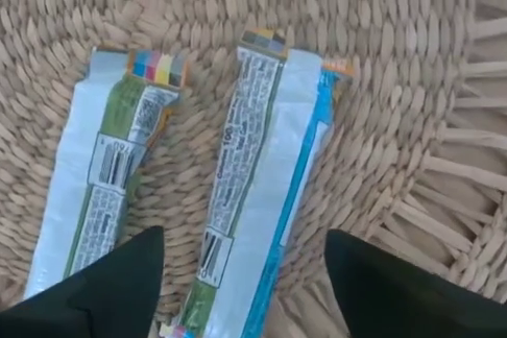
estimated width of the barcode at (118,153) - 0.011 metres
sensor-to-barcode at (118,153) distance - 0.123 metres
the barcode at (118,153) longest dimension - 0.016 metres
